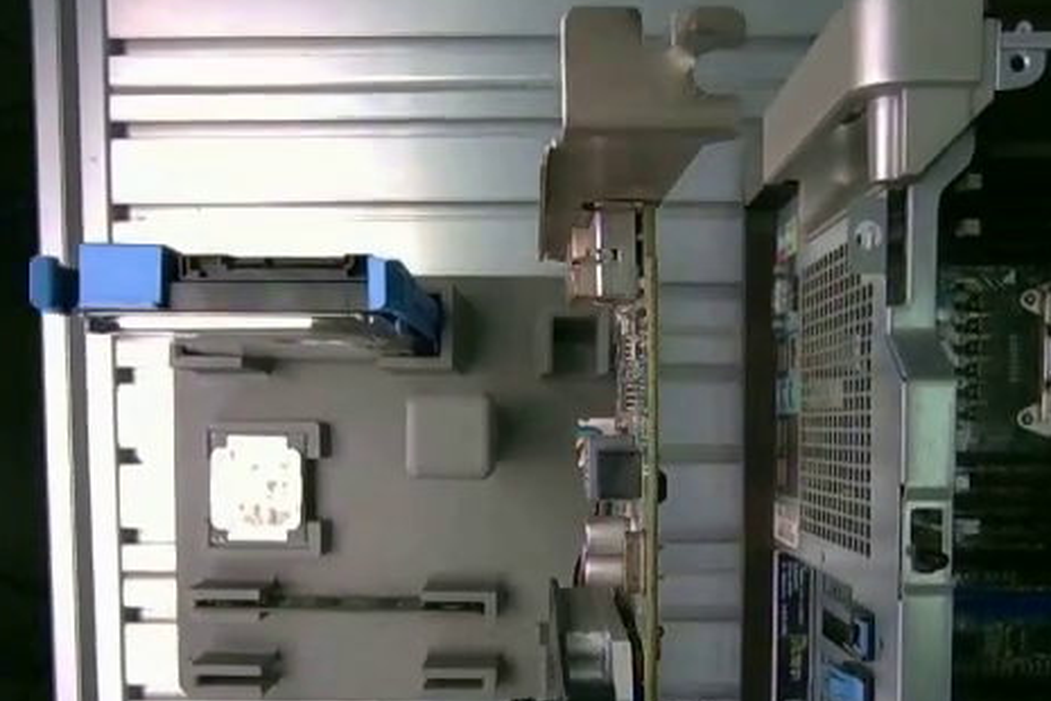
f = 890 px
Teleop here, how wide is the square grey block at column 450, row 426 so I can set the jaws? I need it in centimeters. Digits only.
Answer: 2.8
